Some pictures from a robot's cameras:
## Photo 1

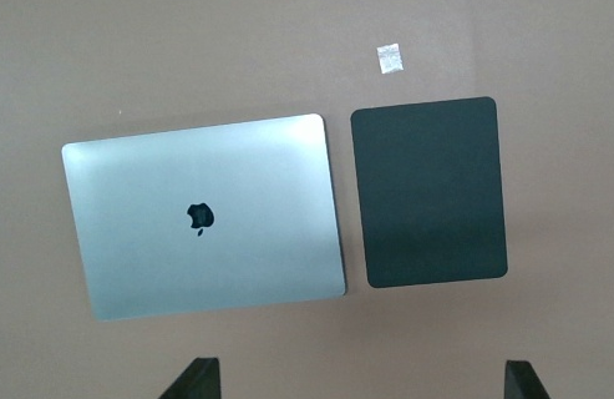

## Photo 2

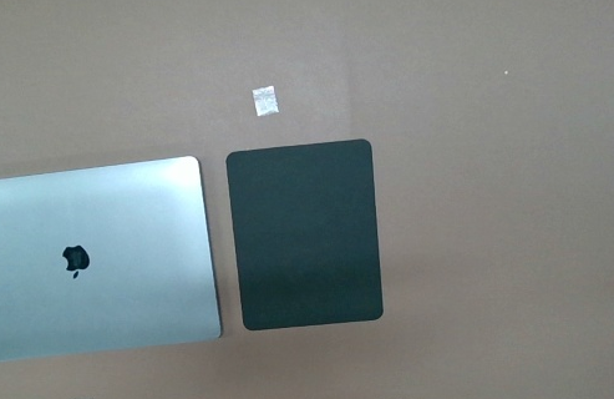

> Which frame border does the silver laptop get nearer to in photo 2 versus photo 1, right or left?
Left.
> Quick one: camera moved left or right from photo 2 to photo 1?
Left.
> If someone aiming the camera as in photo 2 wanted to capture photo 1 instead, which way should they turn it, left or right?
Left.
